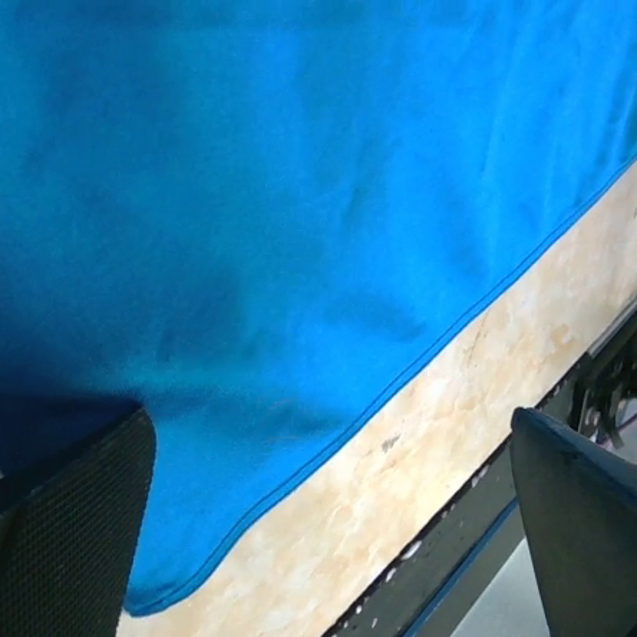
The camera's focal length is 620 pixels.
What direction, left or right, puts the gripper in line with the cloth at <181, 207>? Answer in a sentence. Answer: The cloth at <181, 207> is positioned to the gripper's left.
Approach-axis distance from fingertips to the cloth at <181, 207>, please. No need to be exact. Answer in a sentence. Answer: To be level with the cloth at <181, 207>, the gripper must still advance 0.03 meters.
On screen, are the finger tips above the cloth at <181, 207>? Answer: No.
